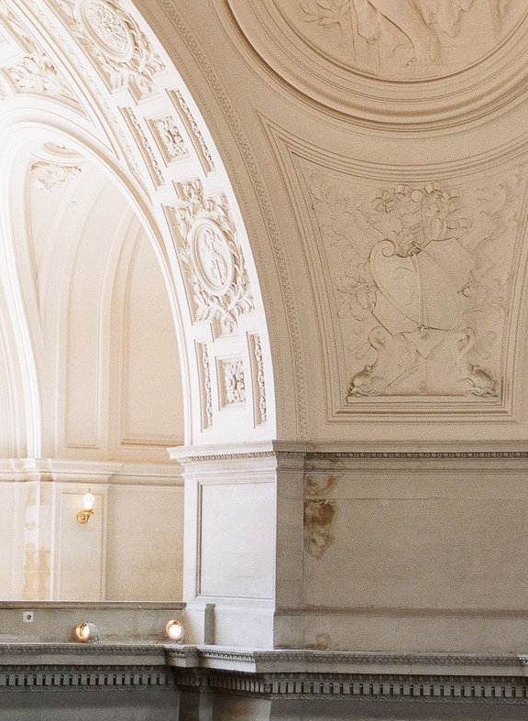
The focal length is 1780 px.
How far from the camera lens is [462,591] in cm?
1765

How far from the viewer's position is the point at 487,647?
57.5 ft

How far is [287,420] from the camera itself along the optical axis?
18.1 metres

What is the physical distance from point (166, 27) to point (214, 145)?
50.3 inches

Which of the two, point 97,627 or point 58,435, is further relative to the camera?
point 58,435

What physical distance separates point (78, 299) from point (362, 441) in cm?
740

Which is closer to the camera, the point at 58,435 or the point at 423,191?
the point at 423,191

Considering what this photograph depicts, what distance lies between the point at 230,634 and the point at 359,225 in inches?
172

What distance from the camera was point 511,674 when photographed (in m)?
17.2

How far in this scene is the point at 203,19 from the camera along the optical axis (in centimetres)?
1772

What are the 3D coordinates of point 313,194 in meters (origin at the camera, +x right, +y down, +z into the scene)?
(0.50, -1.69, 18.08)

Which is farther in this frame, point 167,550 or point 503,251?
point 167,550

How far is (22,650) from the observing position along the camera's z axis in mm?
17794

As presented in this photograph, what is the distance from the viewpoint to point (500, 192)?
1782 centimetres

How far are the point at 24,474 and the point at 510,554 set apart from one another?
8.53 metres

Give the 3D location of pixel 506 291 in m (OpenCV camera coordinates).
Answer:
(2.42, -0.69, 17.86)

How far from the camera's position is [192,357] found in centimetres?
1943

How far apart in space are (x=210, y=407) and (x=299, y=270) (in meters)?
2.06

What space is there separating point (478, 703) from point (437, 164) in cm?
529

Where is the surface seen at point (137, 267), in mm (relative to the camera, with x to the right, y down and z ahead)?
(-1746, -1284, 24442)

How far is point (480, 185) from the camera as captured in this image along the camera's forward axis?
17.9 meters
